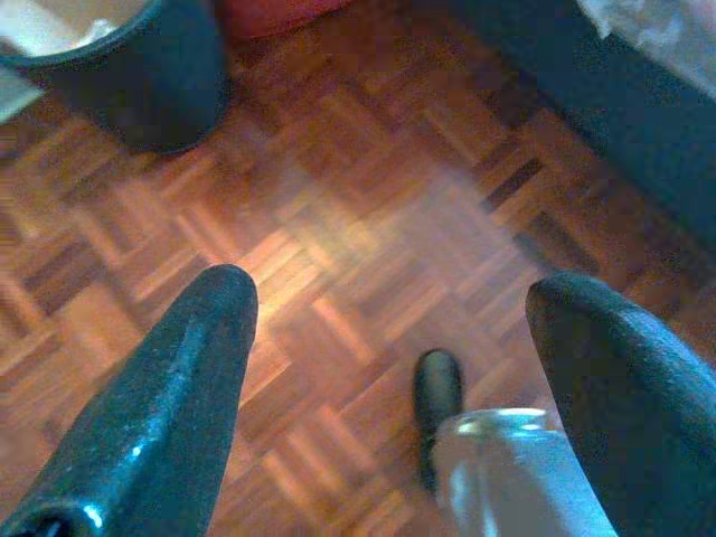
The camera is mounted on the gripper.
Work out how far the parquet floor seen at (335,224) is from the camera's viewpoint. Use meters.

Estimated at 0.726 meters.

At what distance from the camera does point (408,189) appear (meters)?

Approximately 0.733 meters.

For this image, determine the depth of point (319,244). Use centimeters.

Depth: 71.7 centimeters.

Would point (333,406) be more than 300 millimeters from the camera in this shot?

yes

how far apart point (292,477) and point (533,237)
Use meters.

It's about 0.508 meters.

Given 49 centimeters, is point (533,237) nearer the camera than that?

no

